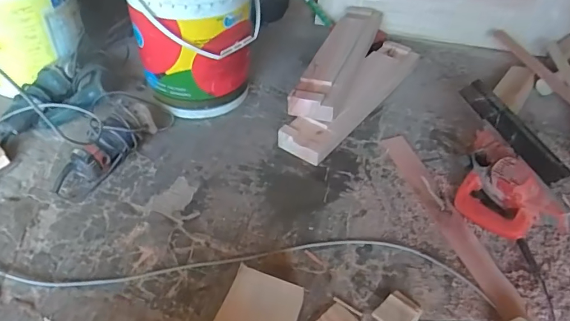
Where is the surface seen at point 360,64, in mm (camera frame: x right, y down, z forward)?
(200, -254, 1184)

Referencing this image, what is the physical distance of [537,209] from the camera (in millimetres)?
826

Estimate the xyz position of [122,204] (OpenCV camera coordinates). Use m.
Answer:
(-0.344, 0.093, 0.933)

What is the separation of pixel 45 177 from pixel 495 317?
3.122 feet

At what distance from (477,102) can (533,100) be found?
0.936ft

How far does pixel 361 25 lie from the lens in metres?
1.304

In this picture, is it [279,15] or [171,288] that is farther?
[279,15]

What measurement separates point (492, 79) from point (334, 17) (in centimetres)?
52.2

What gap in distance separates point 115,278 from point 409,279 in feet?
1.773

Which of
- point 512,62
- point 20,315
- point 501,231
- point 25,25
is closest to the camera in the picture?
point 20,315

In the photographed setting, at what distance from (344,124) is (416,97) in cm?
25.7

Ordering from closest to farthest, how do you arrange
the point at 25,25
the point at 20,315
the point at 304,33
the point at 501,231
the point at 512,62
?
the point at 20,315, the point at 501,231, the point at 25,25, the point at 512,62, the point at 304,33

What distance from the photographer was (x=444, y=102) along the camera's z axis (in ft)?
3.971

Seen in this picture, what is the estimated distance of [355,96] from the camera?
1.131m

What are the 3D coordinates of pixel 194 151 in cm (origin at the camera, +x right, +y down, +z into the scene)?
(-21.3, -2.0, 104.9)

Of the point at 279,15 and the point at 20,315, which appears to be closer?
the point at 20,315

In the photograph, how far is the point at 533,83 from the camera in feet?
4.009

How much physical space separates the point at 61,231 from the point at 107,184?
0.137 m

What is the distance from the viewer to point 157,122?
1.120 m

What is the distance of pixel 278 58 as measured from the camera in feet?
4.425

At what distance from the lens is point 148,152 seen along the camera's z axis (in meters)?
1.038

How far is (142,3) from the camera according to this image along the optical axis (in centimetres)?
92.4

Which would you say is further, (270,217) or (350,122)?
(350,122)
